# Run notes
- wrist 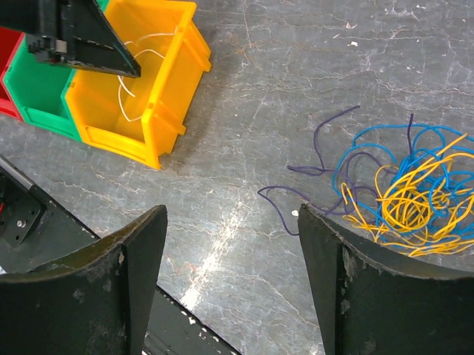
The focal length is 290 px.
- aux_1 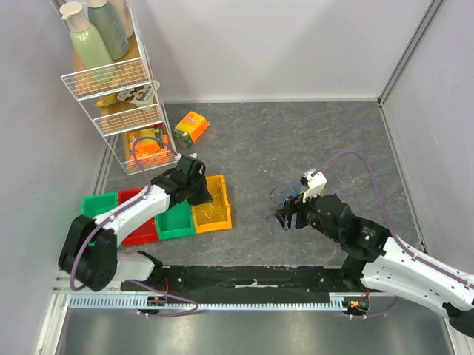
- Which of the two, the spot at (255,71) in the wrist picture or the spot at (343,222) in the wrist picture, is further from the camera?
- the spot at (255,71) in the wrist picture
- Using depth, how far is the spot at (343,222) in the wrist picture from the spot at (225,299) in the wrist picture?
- 146 mm
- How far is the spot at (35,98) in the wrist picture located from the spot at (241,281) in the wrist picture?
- 379 mm
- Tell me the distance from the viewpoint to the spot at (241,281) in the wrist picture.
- 303 mm
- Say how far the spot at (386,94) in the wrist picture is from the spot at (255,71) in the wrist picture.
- 150 mm
